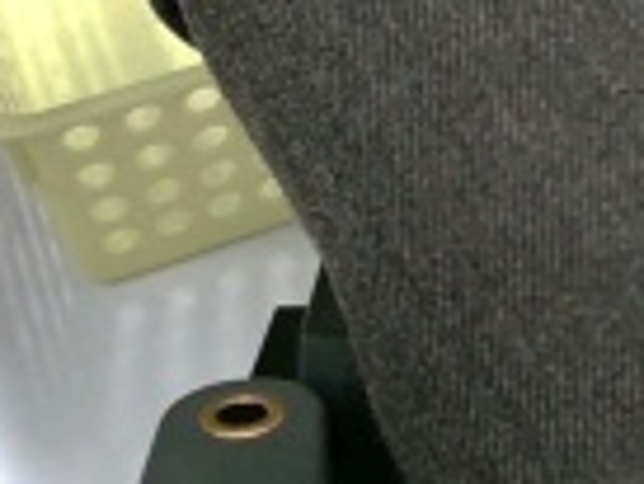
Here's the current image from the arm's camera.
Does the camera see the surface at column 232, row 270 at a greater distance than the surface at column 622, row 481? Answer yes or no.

yes

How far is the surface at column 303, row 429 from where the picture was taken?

roughly 7.7 cm

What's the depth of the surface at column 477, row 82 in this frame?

roughly 7.0 cm

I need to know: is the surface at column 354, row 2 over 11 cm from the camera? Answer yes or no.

no

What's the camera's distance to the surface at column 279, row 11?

roughly 7.4 cm

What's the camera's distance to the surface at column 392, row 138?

roughly 7.3 cm

